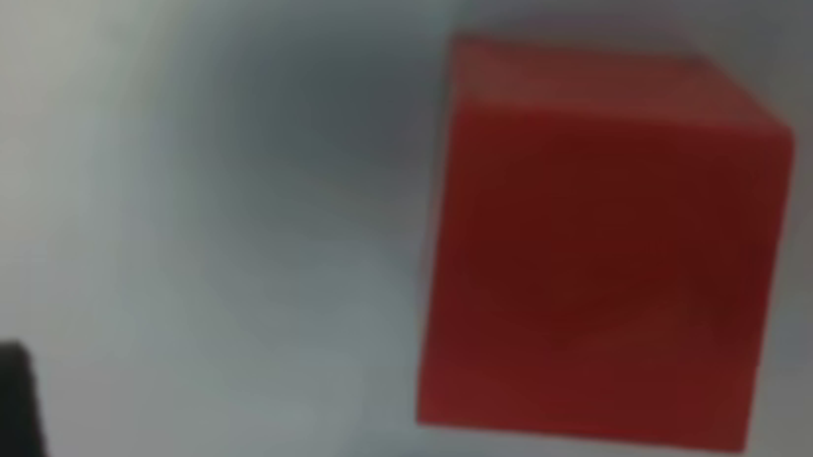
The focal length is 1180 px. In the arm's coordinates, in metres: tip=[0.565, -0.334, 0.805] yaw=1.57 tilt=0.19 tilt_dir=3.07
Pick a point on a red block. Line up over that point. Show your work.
Red block: pixel (603, 241)
Going straight down, the gripper lands at: (461, 352)
Offset right in the image ≈ 0.015 m
Offset up in the image ≈ 0.012 m
Image right, in the arm's axes = (cos(yaw), sin(yaw)) = (cos(1.57), sin(1.57)) = (0.001, 1.000)
Image up, in the arm's axes = (-sin(yaw), cos(yaw)) = (-1.000, 0.001)
Move = offset right × image right + offset up × image up = 0.015 × (0.001, 1.000) + 0.012 × (-1.000, 0.001) = (-0.012, 0.015) m
Target = tip + move = (0.565, -0.334) + (-0.012, 0.015) = (0.553, -0.319) m
Distance to move = √((-0.012)² + 0.015²) = 0.019 m
Already lined up (within 0.02 m)? 0.019 < 0.02, so yes
